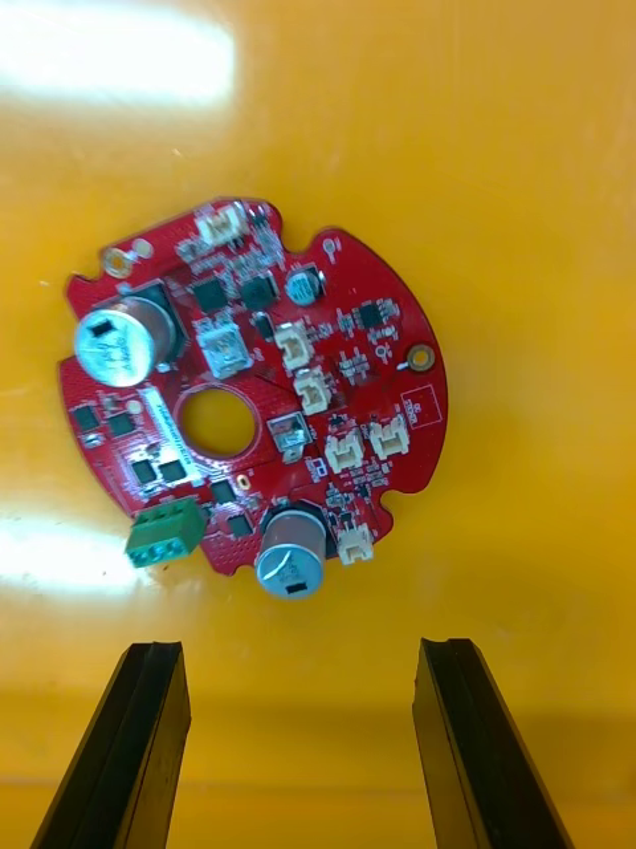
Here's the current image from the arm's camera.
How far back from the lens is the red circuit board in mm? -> It's roughly 115 mm from the lens.
